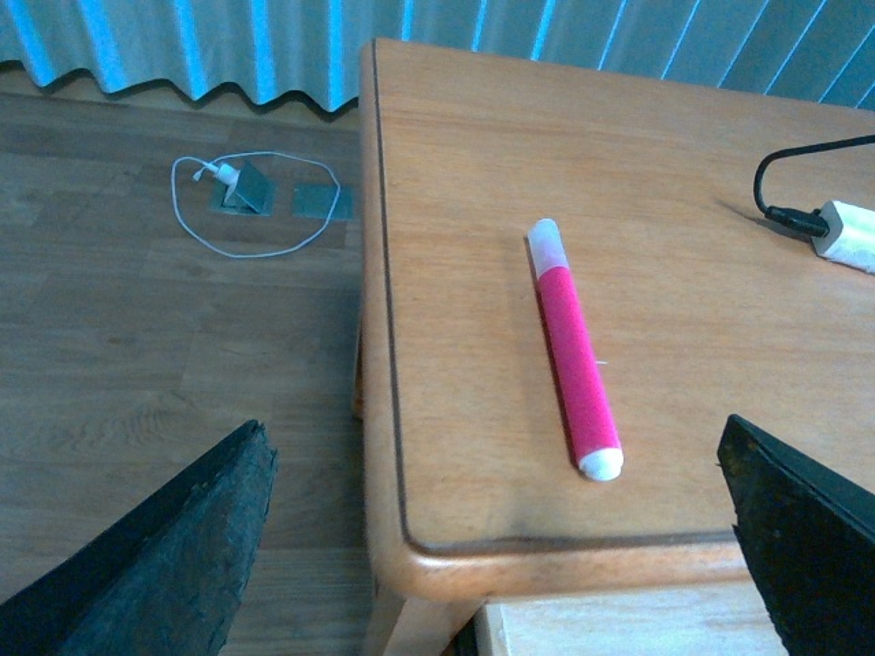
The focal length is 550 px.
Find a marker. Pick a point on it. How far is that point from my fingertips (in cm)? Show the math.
Where the fingertips would meet: pixel (492, 434), depth ≈ 10.2 cm
Marker: pixel (574, 349), depth ≈ 20.9 cm
Ahead = object depth − fingertip depth = 20.9 − 10.2 = 10.7 cm
Right of the fingertips ≈ 4.3 cm
Down from the fingertips ≈ -1.3 cm
Total distance = √(ahead² + right² + down²) = √(10.7² + 4.3² + (-1.3)²) = 11.6 cm
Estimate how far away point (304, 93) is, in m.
1.253
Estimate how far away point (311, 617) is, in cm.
60.0
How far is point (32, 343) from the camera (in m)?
0.762
